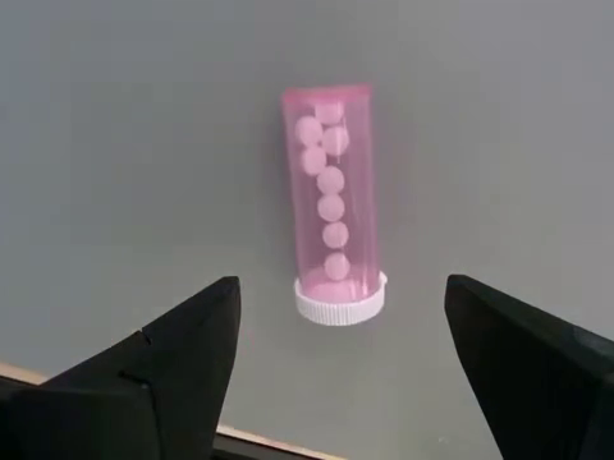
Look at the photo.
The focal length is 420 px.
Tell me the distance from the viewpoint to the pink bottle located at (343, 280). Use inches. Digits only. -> 4.8
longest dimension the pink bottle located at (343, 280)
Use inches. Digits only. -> 2.6
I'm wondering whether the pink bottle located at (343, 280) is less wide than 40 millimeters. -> yes
